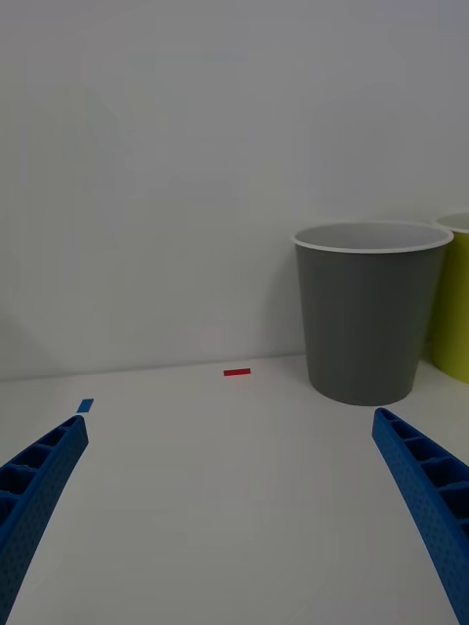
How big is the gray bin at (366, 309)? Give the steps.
Physical span ≈ 28.3 cm
Edges: (373, 222), (373, 404)
Apparent span = 404 - 222 = 182 px
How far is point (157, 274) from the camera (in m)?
0.630
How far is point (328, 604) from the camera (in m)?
0.302
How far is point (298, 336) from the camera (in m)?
0.691
